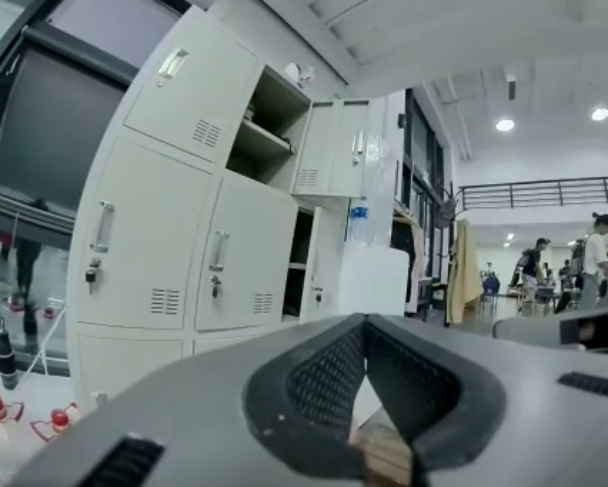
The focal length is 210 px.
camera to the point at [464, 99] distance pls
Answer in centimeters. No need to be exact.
348 cm
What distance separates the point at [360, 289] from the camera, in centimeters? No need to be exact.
97 cm
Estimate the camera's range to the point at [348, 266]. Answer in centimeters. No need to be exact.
97 cm
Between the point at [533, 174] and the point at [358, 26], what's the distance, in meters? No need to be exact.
6.38 m
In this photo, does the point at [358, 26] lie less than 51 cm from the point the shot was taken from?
no
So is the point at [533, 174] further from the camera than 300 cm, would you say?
yes
